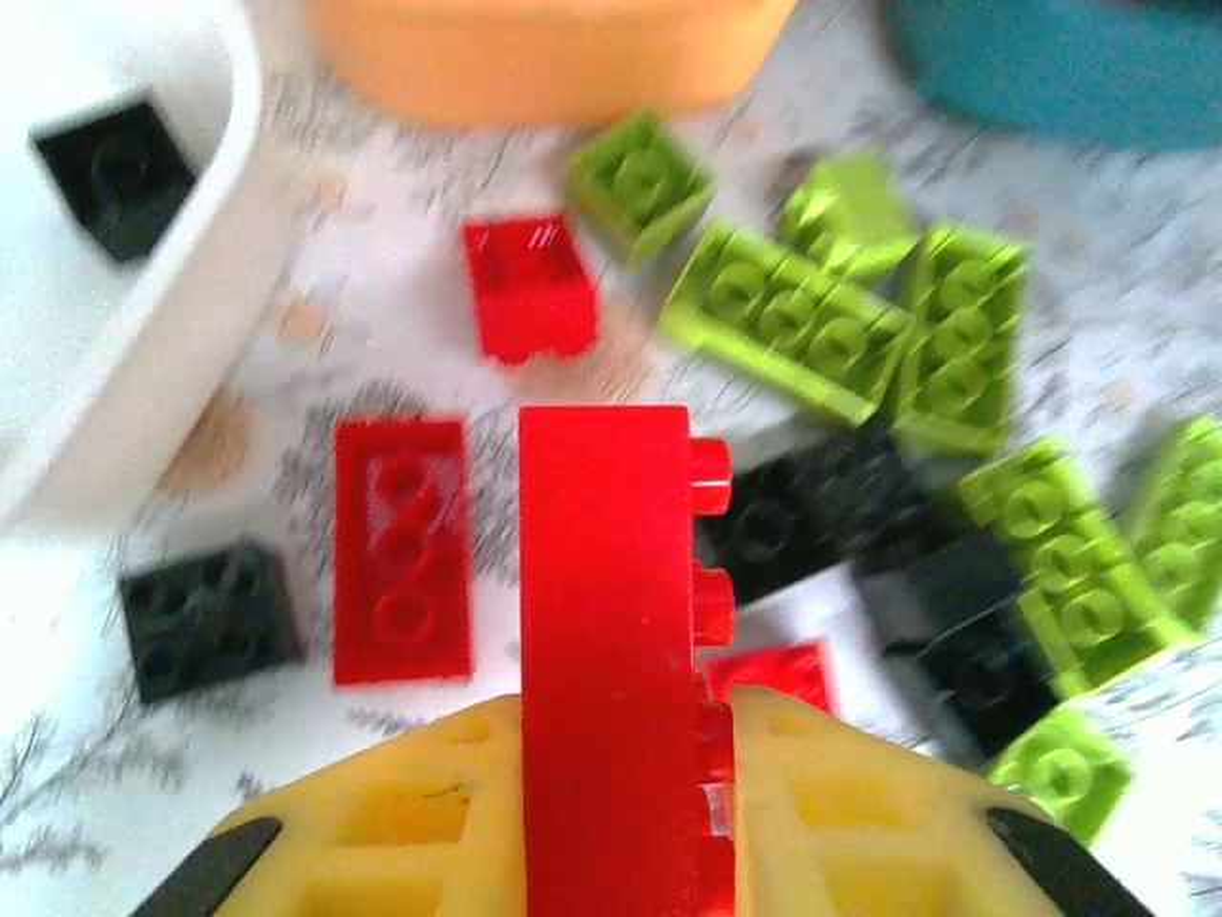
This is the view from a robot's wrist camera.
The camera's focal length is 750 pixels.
The object referred to as the long lime-green plastic brick @ (753, 304) is roughly 6.4 cm long.
distance from the long lime-green plastic brick @ (753, 304) to the black square lego @ (210, 619) is roughly 15.7 cm
The breadth of the long lime-green plastic brick @ (753, 304) is about 3.6 cm.
Out of the black square lego @ (210, 619) and the long lime-green plastic brick @ (753, 304), the one further from the camera is the long lime-green plastic brick.
